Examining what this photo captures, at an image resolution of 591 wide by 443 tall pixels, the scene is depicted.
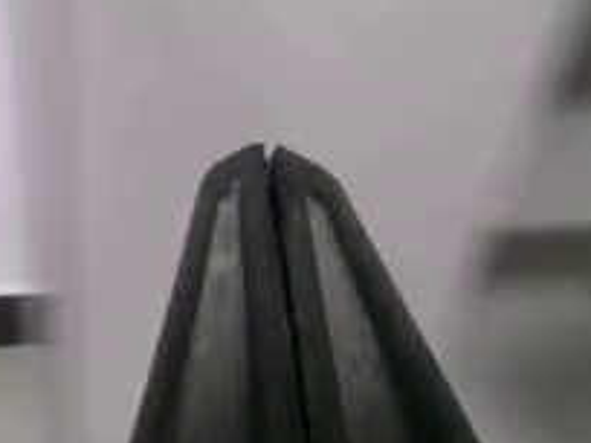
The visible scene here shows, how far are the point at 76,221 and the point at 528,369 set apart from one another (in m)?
0.510

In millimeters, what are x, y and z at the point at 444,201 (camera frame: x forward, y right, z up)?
(561, 84, 12)

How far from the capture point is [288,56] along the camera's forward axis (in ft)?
1.510

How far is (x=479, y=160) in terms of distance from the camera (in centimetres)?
54.2

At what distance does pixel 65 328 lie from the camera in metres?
0.541

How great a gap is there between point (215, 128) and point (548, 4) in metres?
0.178

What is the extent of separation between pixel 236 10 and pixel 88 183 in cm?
12.0

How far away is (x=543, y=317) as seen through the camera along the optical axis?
0.901 metres

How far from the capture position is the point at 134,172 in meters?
0.481

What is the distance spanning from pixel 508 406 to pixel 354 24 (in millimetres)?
484

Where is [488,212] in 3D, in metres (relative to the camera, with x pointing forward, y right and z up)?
(0.573, 0.111, 0.005)

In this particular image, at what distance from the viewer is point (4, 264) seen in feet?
2.811

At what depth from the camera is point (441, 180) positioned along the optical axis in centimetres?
54.6

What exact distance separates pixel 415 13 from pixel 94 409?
337 mm

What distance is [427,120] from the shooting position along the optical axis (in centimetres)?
51.3

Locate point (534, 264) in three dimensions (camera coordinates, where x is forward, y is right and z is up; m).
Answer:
(0.935, 0.225, -0.042)

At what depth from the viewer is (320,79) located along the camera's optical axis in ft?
1.560
